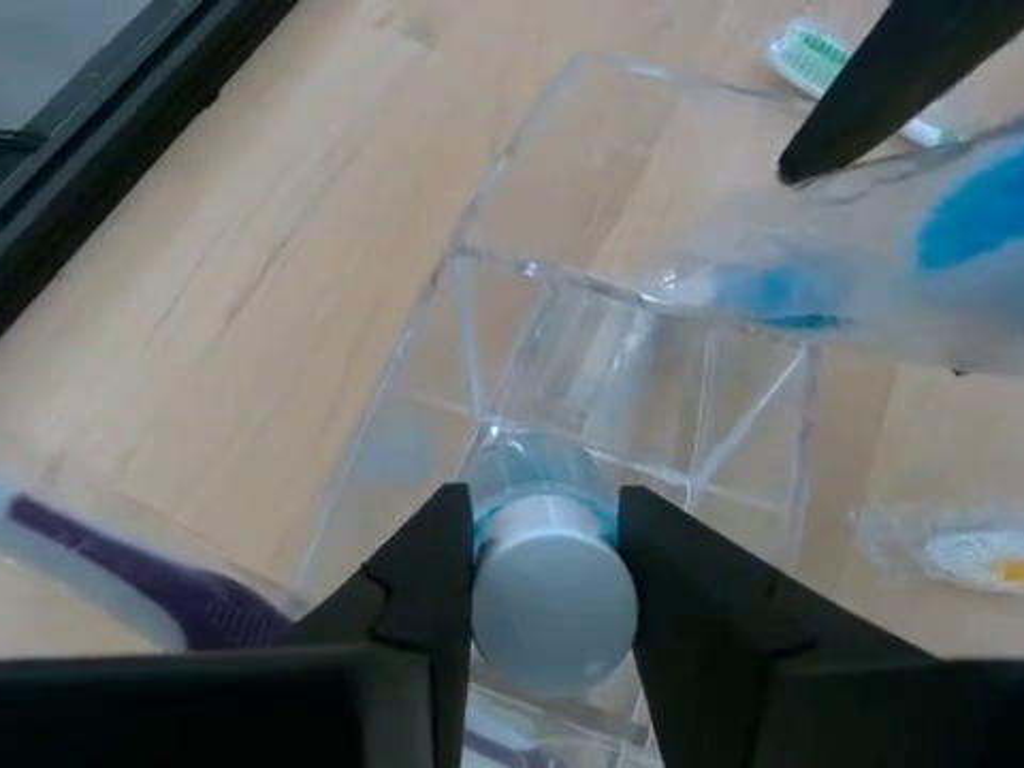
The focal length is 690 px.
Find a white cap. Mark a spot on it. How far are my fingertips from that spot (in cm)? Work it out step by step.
Where the fingertips would meet: at (547, 512), depth: about 11.0 cm
White cap: at (555, 604), depth: about 8.5 cm
Forward = object depth - fingertip depth = 8.5 - 11.0 = -2.5 cm
Right of the fingertips: about -0.1 cm
Down from the fingertips: about 0.7 cm
Distance = sqrt(forward^2 + right^2 + down^2) = sqrt((-2.5)^2 + (-0.1)^2 + 0.7^2) = 2.6 cm
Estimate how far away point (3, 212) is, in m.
0.197
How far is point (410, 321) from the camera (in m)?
0.189
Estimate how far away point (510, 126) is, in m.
0.214
